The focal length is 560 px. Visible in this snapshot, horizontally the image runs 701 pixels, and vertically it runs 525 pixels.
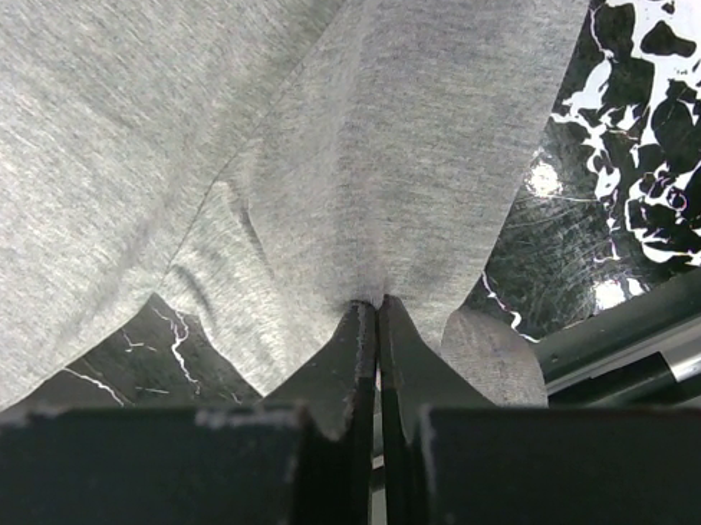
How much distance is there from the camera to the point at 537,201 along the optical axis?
0.668 ft

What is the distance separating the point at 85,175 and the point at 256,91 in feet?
0.24

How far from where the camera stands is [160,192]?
0.698 feet

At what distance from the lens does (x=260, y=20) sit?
0.584 feet

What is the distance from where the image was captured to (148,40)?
0.18m

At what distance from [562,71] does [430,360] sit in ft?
0.36

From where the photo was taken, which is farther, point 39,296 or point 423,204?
point 39,296

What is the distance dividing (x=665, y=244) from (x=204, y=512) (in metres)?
0.22

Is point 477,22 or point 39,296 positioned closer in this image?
point 477,22

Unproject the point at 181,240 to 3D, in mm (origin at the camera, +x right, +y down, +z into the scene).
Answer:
(-64, -9, 219)

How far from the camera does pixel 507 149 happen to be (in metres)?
0.17

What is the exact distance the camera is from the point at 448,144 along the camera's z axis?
0.539 feet

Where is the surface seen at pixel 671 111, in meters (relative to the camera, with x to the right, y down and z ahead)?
(0.110, -0.052, 0.183)

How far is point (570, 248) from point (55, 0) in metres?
0.20

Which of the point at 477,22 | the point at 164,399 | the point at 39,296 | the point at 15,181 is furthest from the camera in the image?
the point at 164,399

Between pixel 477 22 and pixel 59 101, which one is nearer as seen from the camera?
pixel 477 22

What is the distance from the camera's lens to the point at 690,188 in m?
0.20

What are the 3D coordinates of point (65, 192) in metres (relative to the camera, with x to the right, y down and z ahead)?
(-0.107, -0.026, 0.216)

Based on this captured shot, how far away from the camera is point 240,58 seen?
0.605ft

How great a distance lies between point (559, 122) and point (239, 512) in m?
0.18

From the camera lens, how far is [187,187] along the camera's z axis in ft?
0.69

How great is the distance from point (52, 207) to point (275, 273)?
0.303 feet

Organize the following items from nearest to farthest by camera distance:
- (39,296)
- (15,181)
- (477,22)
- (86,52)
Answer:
1. (477,22)
2. (86,52)
3. (15,181)
4. (39,296)
